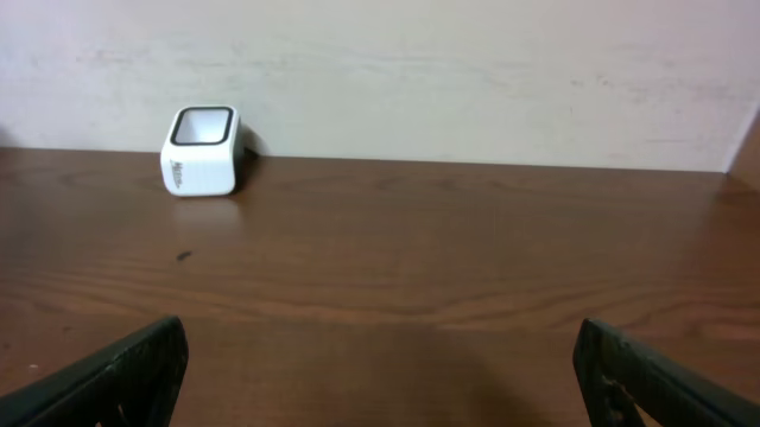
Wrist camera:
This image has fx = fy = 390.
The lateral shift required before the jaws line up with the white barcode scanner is 0.214 m to the left.
